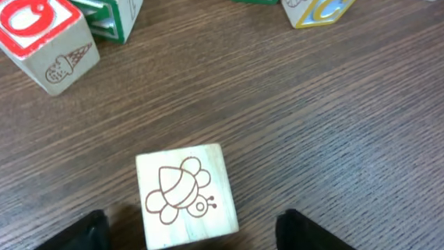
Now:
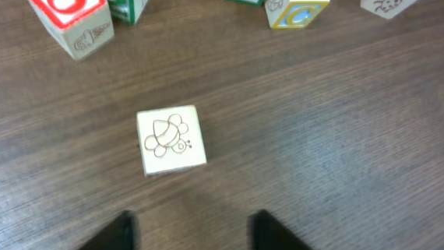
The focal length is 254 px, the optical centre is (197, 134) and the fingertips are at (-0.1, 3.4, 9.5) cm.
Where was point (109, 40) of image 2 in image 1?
[94, 66]
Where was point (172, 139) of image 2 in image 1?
[187, 195]
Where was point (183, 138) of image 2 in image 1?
[203, 193]
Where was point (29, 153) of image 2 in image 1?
out of view
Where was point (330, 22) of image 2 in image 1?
[364, 12]
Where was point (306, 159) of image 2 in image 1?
[371, 190]
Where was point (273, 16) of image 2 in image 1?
[296, 13]
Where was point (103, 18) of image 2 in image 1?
[80, 37]
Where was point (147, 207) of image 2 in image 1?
out of view
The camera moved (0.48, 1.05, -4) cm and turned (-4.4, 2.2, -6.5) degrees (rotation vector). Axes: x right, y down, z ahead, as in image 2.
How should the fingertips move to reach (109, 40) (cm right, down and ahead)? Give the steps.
Same point in image 1: (94, 66)
Lens distortion: small
Corrected for the turn = (94, 66) rotated by (4.4, -2.2, 6.5) degrees = (90, 31)
Parallax in x = 90 - 109 = -19 px
Pixels from centre = 90 - 197 = -107 px
Depth = (focal length * move right - pixels from centre * move ahead) / parallax = (254 * 0.48 - (-107) * (-4)) / (-19) = (121.92 - 428) / (-19) = -306.08 / (-19) = 16.1 cm
Right of the camera = (x - centre x) * depth / focal length = (109 - 197) * 16.1 / 254 = -5.6 cm
Down from the camera = (y - centre y) * depth / focal length = (40 - 134) * 16.1 / 254 = -6.0 cm
Offset = (right, down, depth) - fingertips = (-5.6, -6.0, 16.1) - (-0.1, 3.4, 9.5) = (-5.5, -9.4, 6.6) cm
If I closed now, would that point be between the fingertips? no
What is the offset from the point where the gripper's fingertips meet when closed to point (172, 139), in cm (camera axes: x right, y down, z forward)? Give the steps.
Same point in image 1: (187, 195)
Lens distortion: small
Corrected for the turn = (187, 195) rotated by (4.4, -2.2, 6.5) degrees = (172, 173)
Parallax in y = 173 - 139 = 34 px
Pixels from centre = 173 - 134 = 39 px
Depth = (focal length * move down - pixels from centre * move ahead) / parallax = (254 * 1.05 - 39 * (-4)) / 34 = (266.7 - (-156)) / 34 = 422.7 / 34 = 12.4 cm
Right of the camera = (x - centre x) * depth / focal length = (172 - 197) * 12.4 / 254 = -1.2 cm
Down from the camera = (y - centre y) * depth / focal length = (139 - 134) * 12.4 / 254 = 0.2 cm
Offset = (right, down, depth) - fingertips = (-1.2, 0.2, 12.4) - (-0.1, 3.4, 9.5) = (-1.1, -3.2, 2.9) cm
If I closed now, would that point be between the fingertips? no
